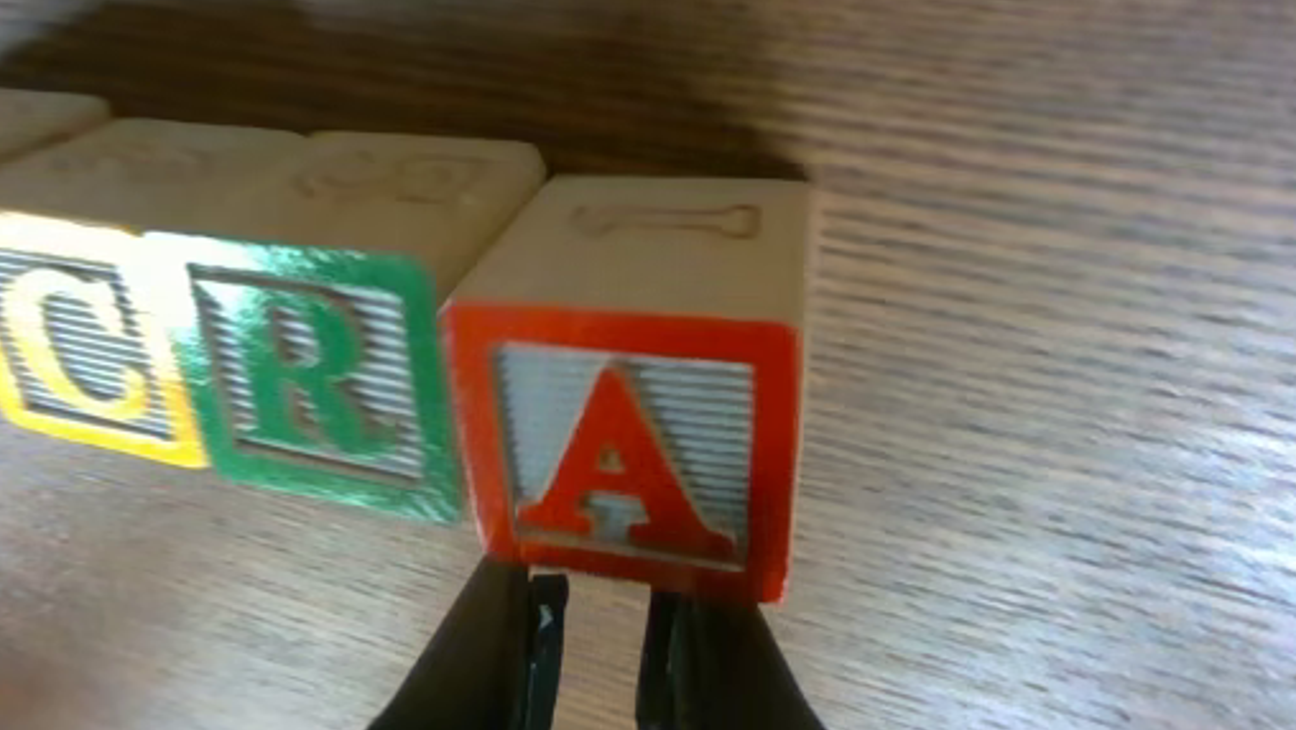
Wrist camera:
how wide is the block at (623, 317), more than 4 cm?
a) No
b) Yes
a)
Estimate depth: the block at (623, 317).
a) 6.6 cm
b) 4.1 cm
a)
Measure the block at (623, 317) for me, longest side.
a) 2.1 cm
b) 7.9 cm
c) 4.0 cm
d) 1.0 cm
c)
